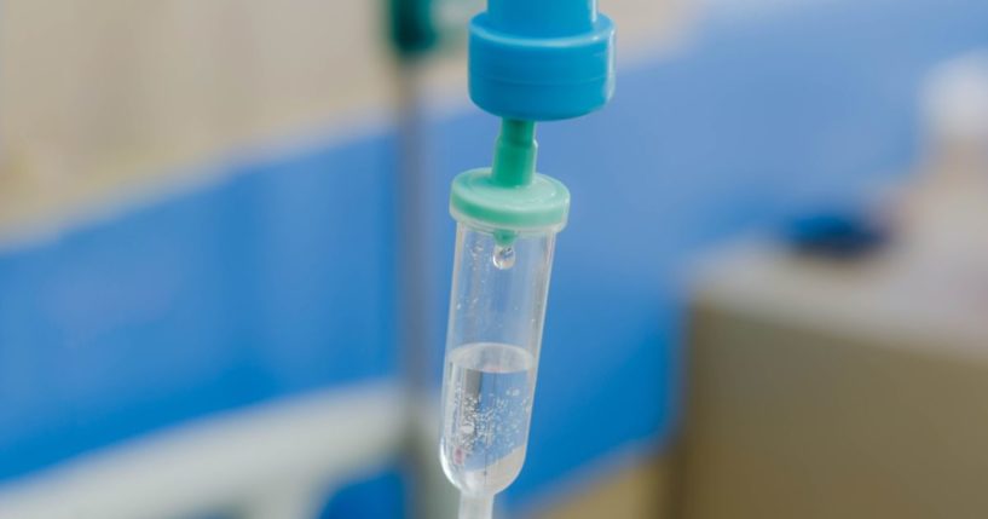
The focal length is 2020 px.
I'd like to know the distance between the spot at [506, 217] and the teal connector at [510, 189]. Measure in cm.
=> 0.7 cm
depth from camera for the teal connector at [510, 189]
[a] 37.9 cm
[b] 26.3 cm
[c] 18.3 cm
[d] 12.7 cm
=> [a] 37.9 cm
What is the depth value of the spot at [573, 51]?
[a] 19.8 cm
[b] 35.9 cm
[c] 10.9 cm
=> [b] 35.9 cm
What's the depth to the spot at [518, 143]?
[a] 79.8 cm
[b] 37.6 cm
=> [b] 37.6 cm
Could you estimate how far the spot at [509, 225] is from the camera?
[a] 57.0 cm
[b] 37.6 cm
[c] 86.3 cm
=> [b] 37.6 cm
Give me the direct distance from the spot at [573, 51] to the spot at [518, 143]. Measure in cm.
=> 2.4 cm
